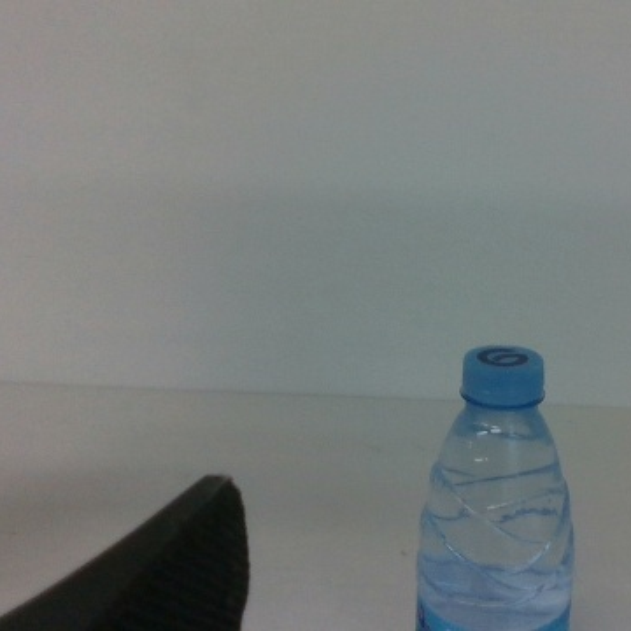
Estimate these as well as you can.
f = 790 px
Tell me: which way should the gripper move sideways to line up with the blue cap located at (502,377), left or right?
Right.
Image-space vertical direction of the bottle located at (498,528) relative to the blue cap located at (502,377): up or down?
Down.
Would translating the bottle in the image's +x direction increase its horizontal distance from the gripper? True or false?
True.
